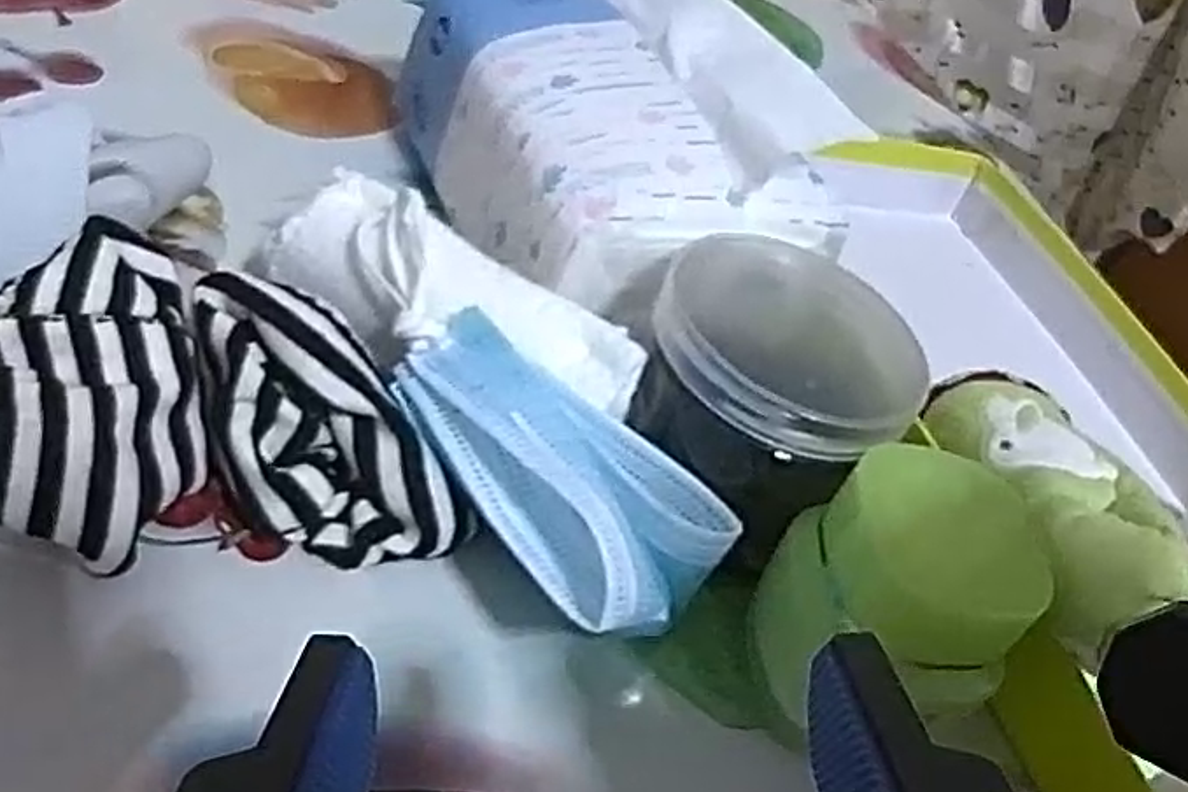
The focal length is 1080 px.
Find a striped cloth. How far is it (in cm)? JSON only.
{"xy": [330, 466], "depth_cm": 23.0}
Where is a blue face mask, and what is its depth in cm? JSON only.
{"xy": [603, 523], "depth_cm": 21.2}
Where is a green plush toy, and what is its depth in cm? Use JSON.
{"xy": [1118, 547], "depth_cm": 22.9}
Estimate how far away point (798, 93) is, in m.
0.291
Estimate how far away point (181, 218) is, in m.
0.300
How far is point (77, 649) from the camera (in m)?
0.197
